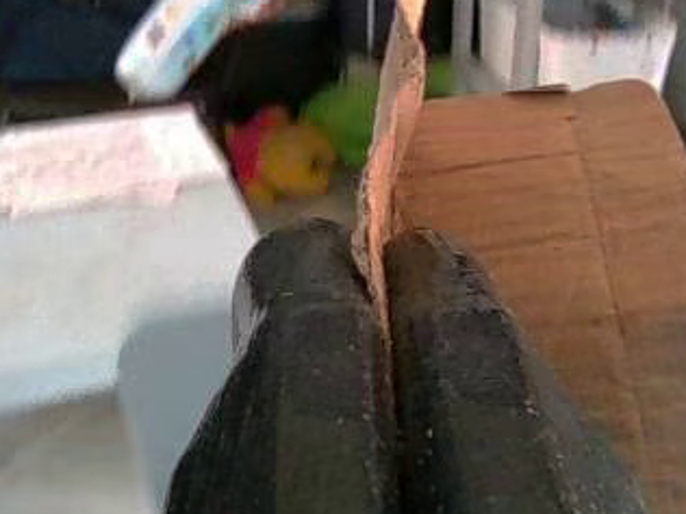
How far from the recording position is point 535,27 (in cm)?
136.3

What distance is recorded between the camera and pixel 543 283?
135 millimetres

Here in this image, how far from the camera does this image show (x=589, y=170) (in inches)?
5.81

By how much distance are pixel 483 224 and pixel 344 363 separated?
79 mm

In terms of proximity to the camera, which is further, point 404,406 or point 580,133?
point 580,133

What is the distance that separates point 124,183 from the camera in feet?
3.369

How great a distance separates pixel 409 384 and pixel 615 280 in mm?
74

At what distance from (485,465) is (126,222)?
3.046 feet

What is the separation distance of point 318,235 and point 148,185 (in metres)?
0.955

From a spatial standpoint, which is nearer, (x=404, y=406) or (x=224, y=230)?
(x=404, y=406)

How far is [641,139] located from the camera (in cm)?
15.1

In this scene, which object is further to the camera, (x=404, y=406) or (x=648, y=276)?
(x=648, y=276)

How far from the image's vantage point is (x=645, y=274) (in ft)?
0.443

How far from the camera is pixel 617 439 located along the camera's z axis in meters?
0.124

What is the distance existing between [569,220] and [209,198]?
88.2cm

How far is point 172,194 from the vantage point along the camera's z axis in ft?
3.310

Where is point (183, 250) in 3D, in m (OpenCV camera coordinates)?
(-0.168, -0.007, 0.914)

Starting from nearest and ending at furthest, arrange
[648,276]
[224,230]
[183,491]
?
[183,491] < [648,276] < [224,230]

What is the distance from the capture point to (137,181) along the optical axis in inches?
40.63

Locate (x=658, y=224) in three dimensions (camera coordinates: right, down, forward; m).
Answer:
(0.049, -0.005, 0.139)

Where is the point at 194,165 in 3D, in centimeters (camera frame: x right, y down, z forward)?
(-18.3, -11.1, 106.3)

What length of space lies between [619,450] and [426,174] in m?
0.053

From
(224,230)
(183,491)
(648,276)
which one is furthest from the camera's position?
(224,230)
